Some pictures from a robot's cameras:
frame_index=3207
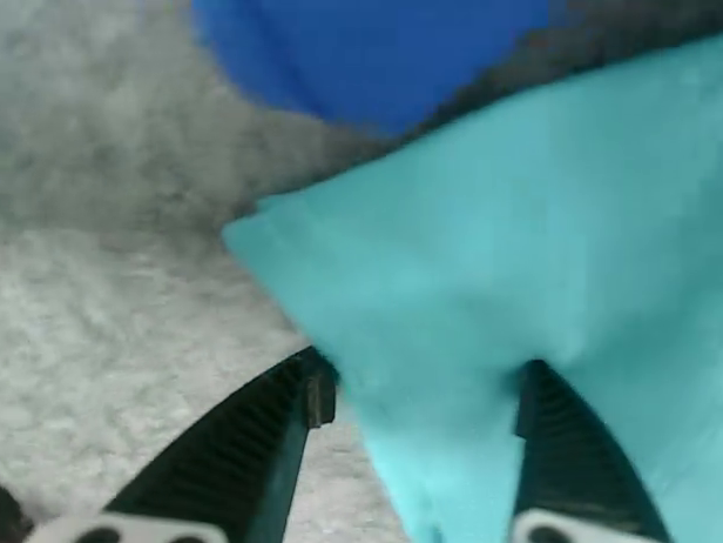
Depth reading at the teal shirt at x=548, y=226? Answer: I'd estimate 100 millimetres.
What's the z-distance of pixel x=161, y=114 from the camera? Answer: About 89 millimetres.
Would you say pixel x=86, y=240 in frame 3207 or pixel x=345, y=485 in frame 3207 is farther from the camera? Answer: Pixel x=345, y=485 in frame 3207 is further.
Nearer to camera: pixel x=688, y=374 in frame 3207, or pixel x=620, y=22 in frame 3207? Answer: Pixel x=620, y=22 in frame 3207 is nearer.
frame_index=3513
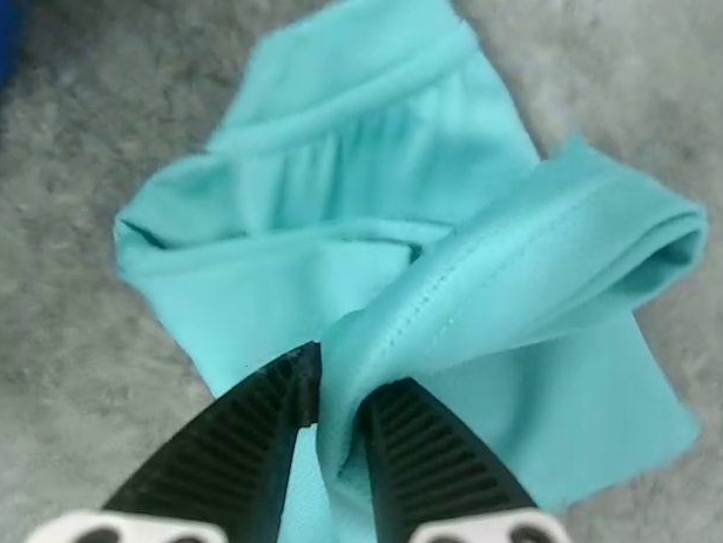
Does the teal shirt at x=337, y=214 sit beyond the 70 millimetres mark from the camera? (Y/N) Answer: Y
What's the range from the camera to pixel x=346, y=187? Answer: Looks like 155 millimetres.
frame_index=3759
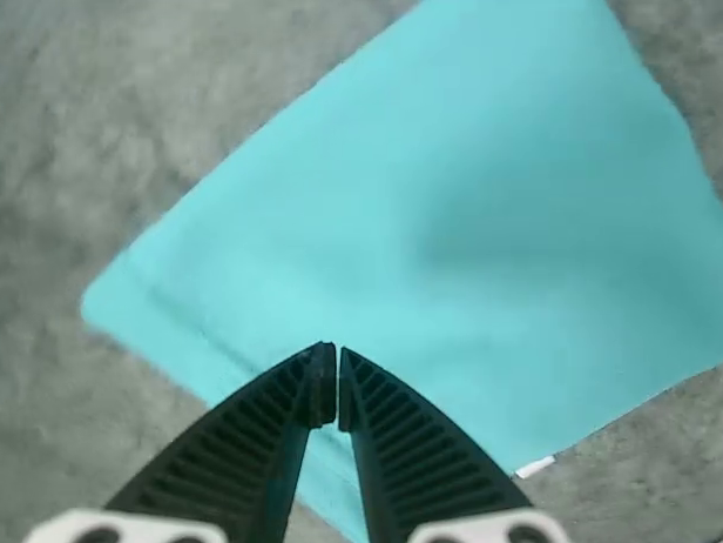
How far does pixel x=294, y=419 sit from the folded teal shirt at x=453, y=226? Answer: Around 96 millimetres.
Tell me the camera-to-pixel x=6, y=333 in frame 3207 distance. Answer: 130 millimetres or so.
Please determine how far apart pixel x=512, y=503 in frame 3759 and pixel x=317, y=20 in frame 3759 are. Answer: 141 millimetres or so.
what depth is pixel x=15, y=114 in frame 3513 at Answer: 157 millimetres, roughly.
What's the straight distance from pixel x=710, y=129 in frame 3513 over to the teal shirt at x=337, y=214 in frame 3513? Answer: About 121 millimetres, straight-line.
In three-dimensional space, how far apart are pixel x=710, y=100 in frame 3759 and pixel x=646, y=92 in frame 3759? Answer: Roughly 21 millimetres in a straight line.
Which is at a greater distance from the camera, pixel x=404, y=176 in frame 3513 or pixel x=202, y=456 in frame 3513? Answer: Pixel x=404, y=176 in frame 3513 is further away.
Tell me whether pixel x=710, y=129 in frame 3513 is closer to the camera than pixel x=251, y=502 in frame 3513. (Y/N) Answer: N
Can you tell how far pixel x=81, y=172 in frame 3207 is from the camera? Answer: 98 millimetres from the camera.
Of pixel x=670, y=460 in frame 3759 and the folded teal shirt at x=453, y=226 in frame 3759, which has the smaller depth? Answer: The folded teal shirt at x=453, y=226 in frame 3759.
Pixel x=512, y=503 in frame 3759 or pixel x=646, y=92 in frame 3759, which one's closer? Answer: Pixel x=512, y=503 in frame 3759 is nearer the lens.
